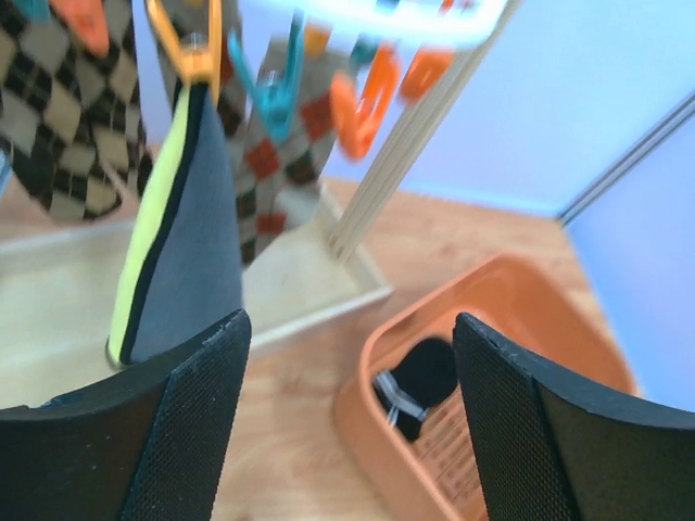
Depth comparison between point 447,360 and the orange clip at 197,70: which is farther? Point 447,360.
